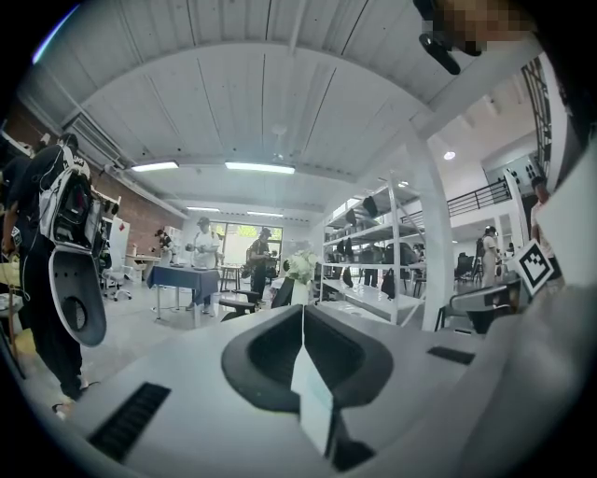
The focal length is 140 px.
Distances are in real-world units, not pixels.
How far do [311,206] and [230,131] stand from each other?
3.156 m

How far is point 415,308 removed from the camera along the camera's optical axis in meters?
1.124

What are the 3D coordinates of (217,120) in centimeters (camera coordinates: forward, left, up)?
(151.1, 120.8, 170.1)

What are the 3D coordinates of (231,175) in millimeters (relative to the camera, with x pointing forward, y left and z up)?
(2949, 1623, 1455)

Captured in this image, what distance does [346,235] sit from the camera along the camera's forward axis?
89.99 inches

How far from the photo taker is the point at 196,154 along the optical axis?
6.998 feet

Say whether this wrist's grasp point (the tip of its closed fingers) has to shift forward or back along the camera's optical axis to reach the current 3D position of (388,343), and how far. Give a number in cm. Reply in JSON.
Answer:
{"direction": "back", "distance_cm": 6.0}

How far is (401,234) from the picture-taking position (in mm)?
1640

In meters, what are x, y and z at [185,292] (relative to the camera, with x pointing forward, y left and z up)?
(2.760, 2.850, -1.344)

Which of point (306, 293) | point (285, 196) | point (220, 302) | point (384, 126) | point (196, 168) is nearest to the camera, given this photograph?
point (306, 293)

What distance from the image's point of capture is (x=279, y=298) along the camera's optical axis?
118.7 centimetres

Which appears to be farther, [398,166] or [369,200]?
[398,166]

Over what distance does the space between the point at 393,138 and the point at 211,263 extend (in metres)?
3.607

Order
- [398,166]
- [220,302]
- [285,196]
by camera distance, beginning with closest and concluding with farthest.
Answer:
[220,302] < [398,166] < [285,196]

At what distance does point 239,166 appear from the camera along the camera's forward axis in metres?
2.106

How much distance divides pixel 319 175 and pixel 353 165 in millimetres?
706

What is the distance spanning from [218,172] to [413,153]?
3.592 metres

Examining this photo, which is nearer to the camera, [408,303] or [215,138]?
[408,303]

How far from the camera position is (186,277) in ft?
4.828

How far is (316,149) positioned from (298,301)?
244.2cm

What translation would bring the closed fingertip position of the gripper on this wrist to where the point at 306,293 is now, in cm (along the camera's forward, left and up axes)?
(46.7, -1.4, -18.4)

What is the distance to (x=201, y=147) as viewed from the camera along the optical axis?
197.0cm

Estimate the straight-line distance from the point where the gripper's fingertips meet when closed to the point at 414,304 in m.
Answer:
1.677

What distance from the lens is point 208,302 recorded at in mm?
2120

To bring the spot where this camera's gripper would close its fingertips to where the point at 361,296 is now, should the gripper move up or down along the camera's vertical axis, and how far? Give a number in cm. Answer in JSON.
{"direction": "down", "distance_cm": 69.5}

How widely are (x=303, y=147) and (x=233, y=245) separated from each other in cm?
381.0

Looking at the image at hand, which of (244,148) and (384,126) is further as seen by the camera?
(244,148)
